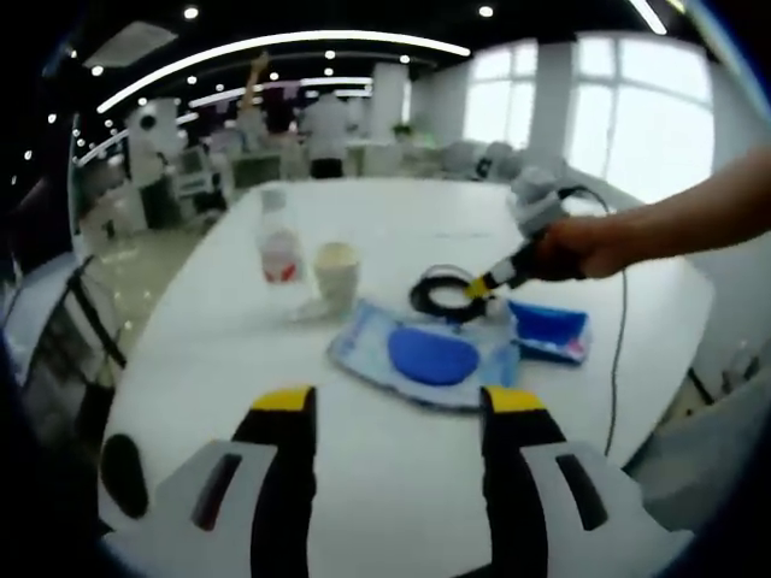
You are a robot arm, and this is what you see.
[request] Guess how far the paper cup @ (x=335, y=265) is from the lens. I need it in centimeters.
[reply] 30.9cm or so.
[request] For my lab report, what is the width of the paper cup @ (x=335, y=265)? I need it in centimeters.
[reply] Close to 5.2cm.
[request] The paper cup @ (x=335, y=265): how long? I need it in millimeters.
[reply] 93mm.
